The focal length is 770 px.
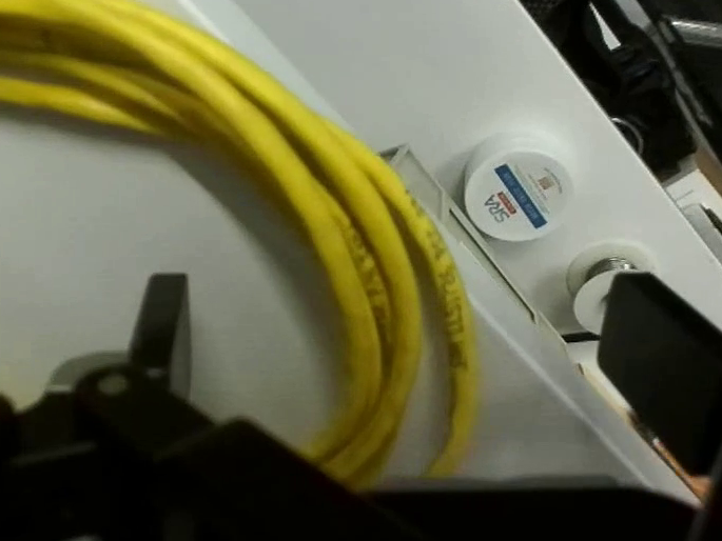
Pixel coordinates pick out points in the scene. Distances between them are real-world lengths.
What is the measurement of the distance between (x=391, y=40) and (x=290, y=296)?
0.311 meters

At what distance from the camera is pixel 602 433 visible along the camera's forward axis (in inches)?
7.22

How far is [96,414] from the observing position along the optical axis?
10.5 cm

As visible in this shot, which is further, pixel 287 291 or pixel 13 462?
pixel 287 291

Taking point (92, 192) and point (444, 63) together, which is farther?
point (444, 63)

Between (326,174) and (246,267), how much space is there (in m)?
0.033

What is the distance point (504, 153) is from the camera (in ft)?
1.488

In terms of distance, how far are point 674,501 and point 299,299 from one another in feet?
0.293

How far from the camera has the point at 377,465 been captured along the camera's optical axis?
171mm

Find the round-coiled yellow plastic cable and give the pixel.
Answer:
(297, 160)

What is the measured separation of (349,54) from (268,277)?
0.310 m

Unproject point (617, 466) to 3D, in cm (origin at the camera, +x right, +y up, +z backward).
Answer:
(5.8, -4.5, -18.6)

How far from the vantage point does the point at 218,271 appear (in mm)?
164

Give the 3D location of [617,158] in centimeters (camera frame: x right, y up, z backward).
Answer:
(15.2, 6.8, -48.5)

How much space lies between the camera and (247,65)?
0.134 metres

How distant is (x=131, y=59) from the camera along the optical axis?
135 mm

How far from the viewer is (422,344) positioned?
0.169 meters

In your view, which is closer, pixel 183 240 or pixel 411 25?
pixel 183 240
